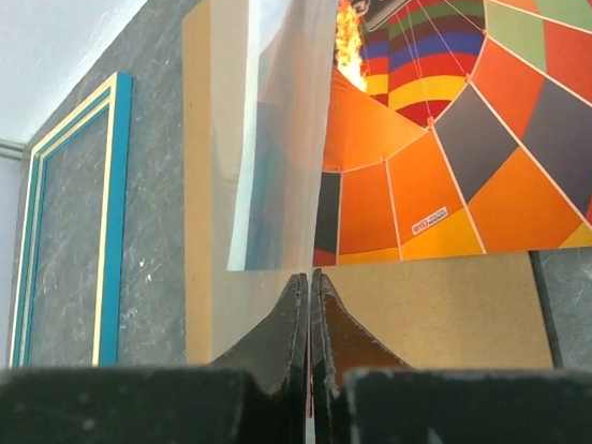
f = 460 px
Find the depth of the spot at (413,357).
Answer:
26 centimeters.
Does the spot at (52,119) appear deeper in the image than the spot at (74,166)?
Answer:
Yep.
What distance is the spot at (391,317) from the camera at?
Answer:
27 centimeters.
